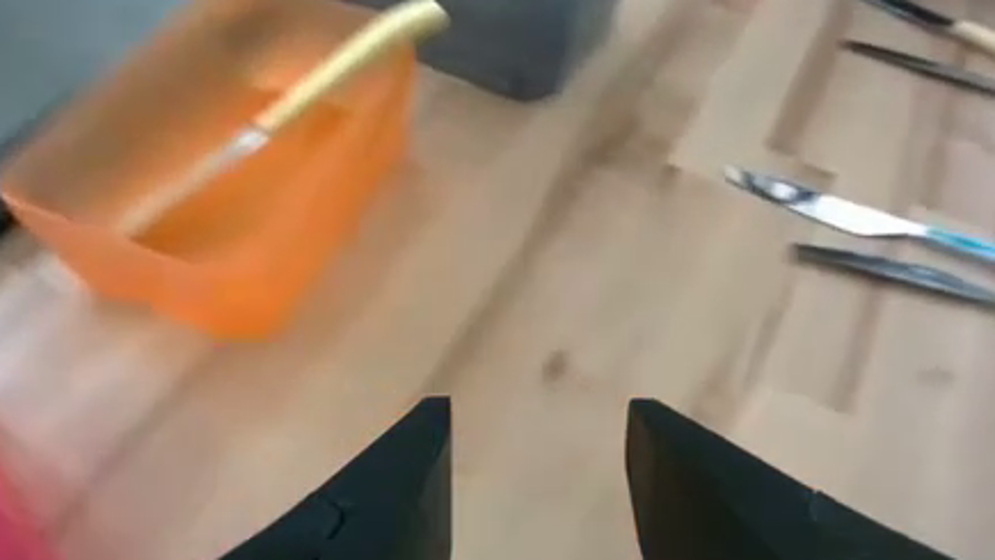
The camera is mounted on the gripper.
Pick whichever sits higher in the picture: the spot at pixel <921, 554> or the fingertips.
the fingertips

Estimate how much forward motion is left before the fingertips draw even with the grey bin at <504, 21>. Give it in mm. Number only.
356

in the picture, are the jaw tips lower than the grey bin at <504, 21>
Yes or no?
yes

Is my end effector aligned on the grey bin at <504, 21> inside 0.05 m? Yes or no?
no

